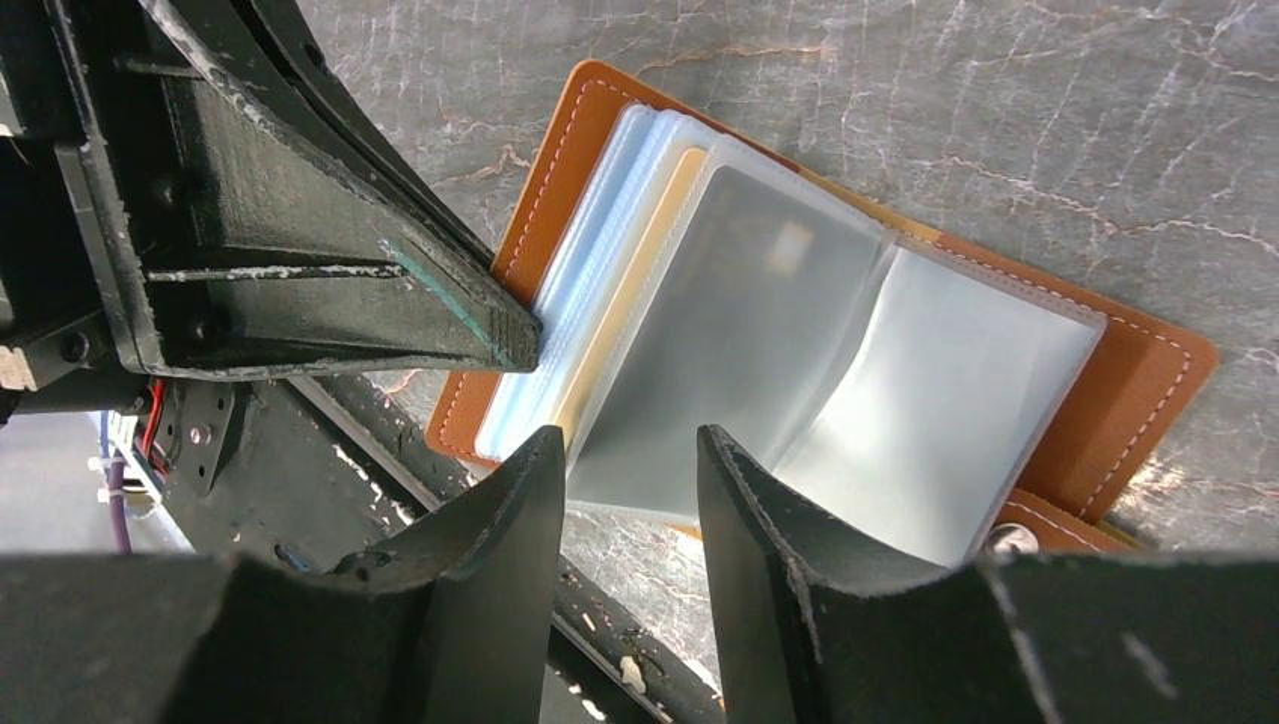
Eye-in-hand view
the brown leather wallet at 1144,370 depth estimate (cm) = 13.0
